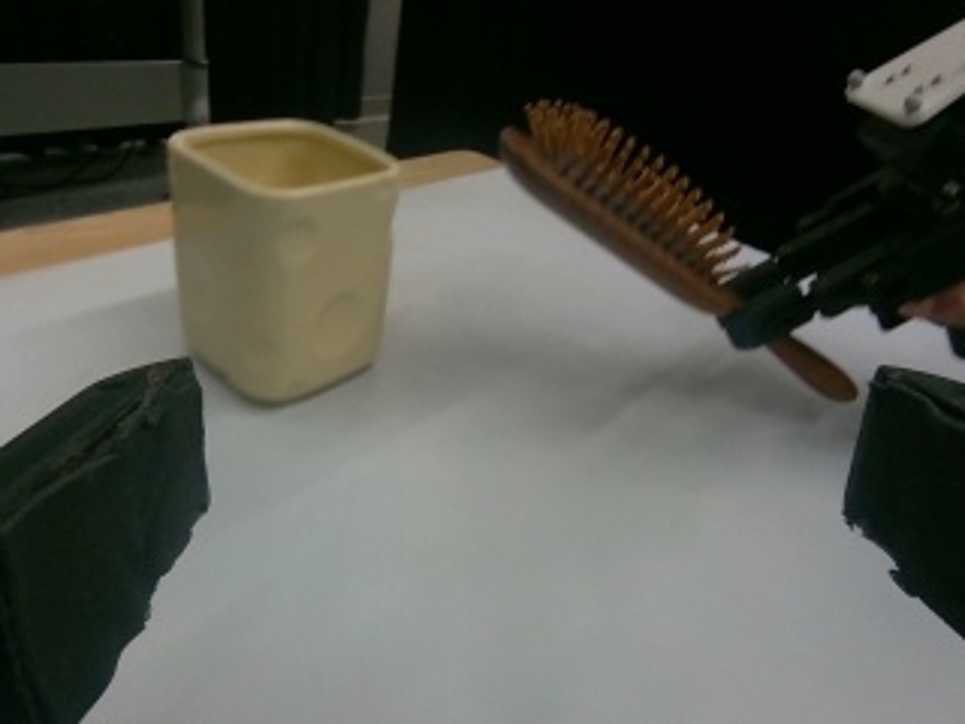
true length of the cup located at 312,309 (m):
0.138
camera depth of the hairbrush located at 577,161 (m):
0.301
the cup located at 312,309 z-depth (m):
0.289
